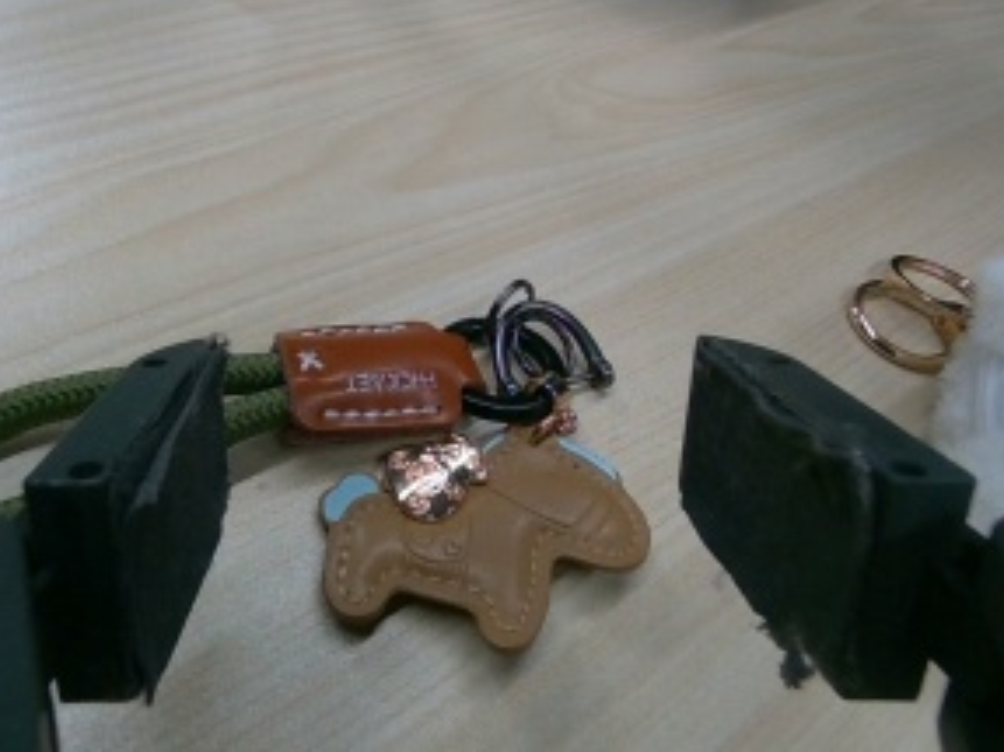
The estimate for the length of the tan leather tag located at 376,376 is 37 mm.
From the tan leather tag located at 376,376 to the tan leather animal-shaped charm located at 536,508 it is 37 mm.
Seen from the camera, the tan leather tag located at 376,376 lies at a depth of 139 mm.
